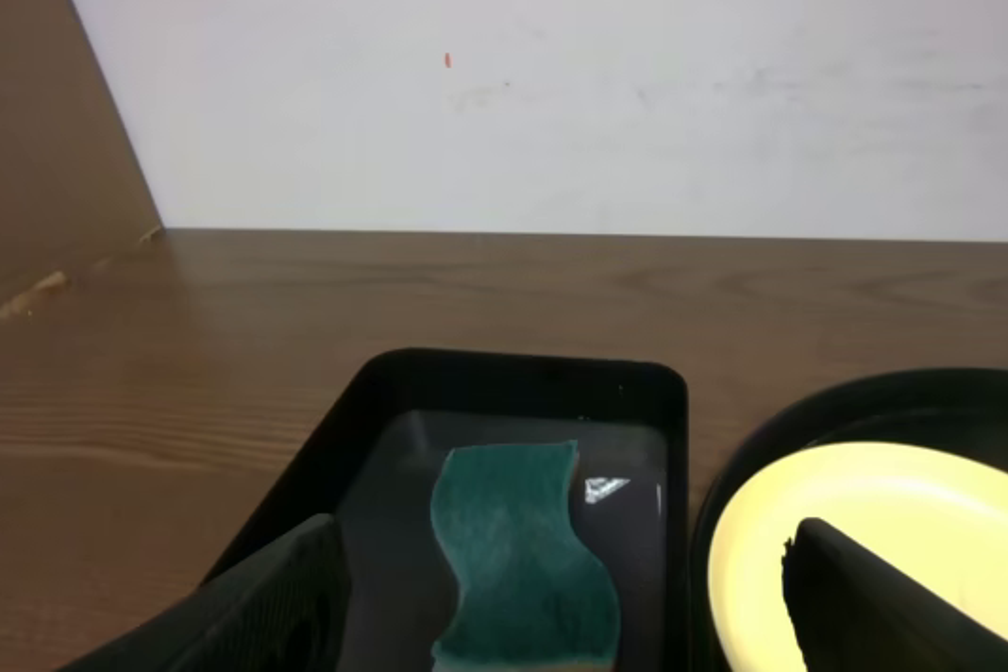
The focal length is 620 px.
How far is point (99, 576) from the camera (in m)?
0.29
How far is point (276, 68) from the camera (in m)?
0.56
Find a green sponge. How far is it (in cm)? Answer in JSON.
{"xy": [538, 612], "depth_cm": 23.2}
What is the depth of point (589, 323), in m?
0.47
